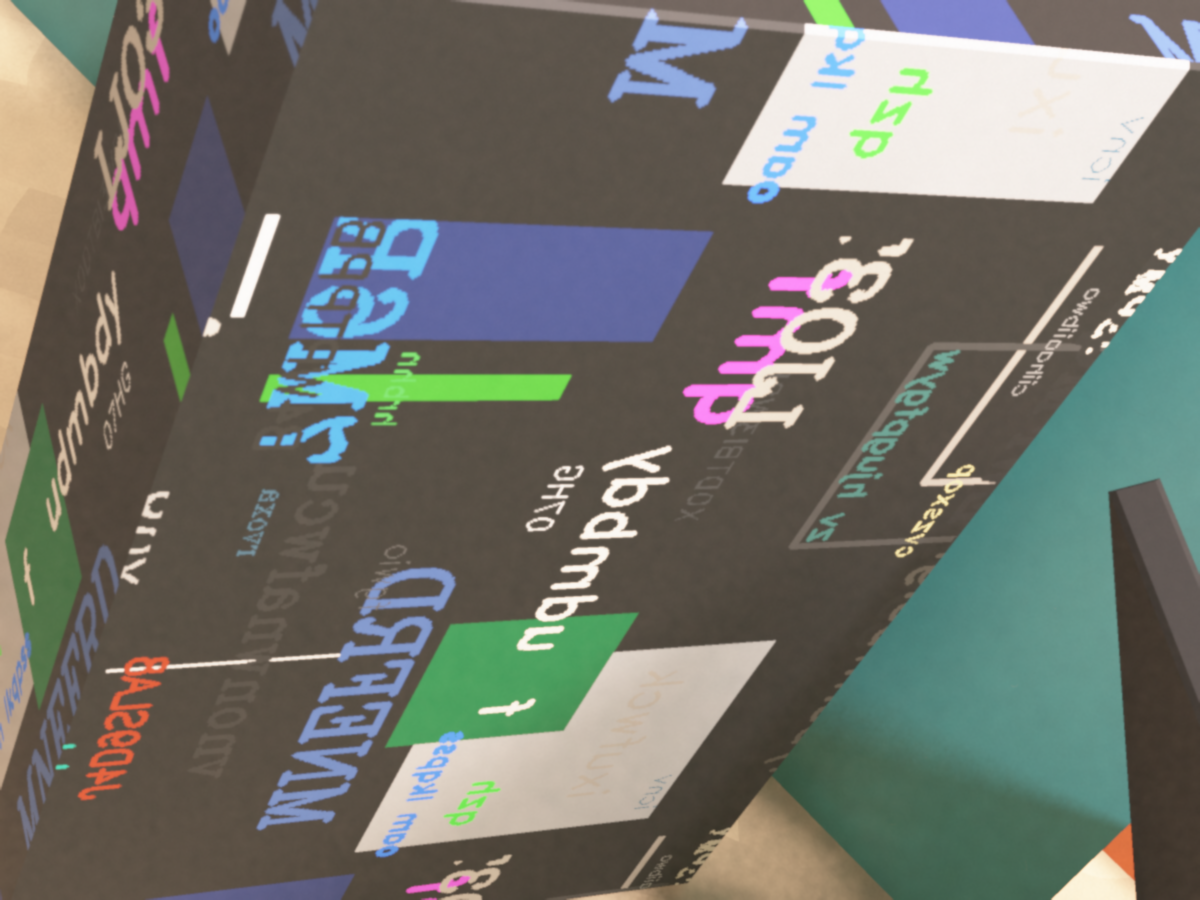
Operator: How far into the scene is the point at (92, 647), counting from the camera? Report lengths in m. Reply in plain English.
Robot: Close to 0.310 m.
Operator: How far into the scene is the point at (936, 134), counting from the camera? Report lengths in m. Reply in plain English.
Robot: Close to 0.277 m.
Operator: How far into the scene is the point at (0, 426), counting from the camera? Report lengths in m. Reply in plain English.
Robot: Close to 0.464 m.
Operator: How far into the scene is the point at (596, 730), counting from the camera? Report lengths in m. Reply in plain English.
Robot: Close to 0.381 m.
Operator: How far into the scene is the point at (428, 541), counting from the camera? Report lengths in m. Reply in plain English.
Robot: Close to 0.314 m.
